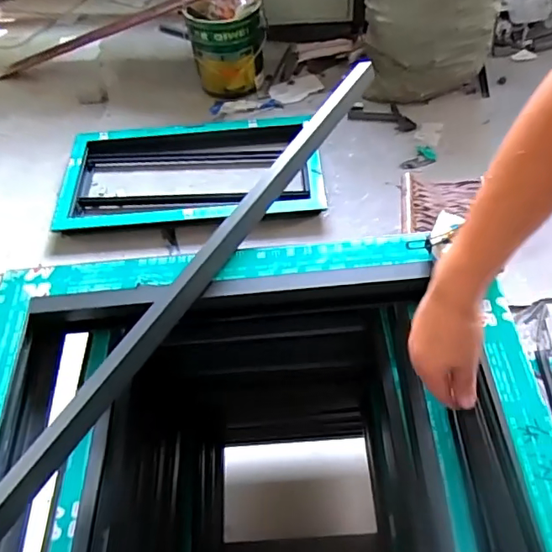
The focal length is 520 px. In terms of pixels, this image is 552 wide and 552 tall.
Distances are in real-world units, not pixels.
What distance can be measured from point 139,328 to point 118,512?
57.1 cm

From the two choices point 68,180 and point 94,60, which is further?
point 94,60

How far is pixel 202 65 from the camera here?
6.724ft

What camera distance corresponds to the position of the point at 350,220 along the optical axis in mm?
1752

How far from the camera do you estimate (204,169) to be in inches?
76.49

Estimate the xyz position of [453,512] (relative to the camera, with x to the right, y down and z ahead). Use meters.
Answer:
(0.176, 0.235, 0.508)

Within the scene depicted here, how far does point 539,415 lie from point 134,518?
78.6 cm

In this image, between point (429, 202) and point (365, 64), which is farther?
point (429, 202)

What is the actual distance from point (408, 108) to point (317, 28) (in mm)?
648

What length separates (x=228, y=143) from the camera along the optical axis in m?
1.971

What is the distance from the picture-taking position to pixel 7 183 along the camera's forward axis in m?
2.121

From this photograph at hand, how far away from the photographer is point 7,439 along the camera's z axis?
531mm

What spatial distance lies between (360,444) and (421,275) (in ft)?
2.444

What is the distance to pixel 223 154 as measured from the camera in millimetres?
1965

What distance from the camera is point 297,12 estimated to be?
224.6 centimetres

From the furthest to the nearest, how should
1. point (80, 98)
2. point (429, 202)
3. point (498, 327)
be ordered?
1. point (80, 98)
2. point (429, 202)
3. point (498, 327)

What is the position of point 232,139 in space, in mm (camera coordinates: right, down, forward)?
(-165, -520, 1970)

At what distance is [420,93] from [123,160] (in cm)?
120.1

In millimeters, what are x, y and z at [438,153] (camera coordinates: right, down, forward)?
(619, -465, 1944)

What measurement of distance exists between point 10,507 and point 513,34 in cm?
254.8

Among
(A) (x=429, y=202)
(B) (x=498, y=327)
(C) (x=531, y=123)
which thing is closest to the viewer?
(C) (x=531, y=123)

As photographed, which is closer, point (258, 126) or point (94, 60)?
point (258, 126)

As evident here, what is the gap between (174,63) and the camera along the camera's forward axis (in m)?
2.526
